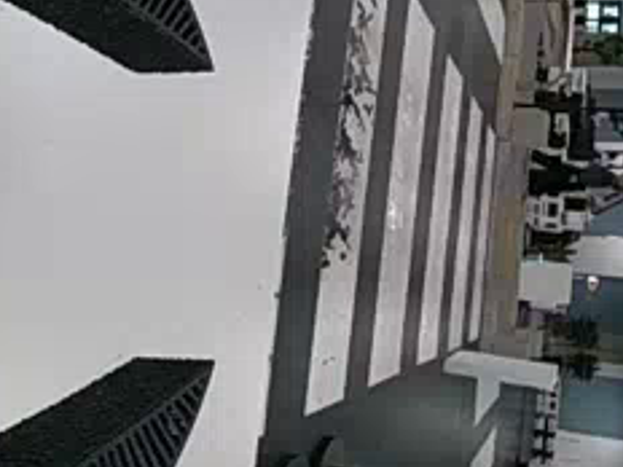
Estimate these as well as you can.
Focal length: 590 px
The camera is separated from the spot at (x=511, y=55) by 6299 mm.
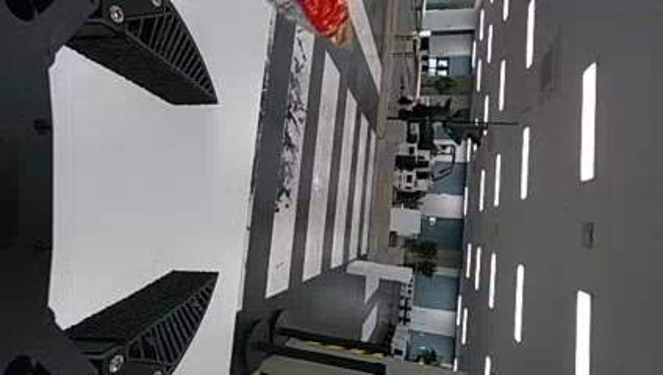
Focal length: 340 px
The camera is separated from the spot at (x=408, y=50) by 7413 mm.
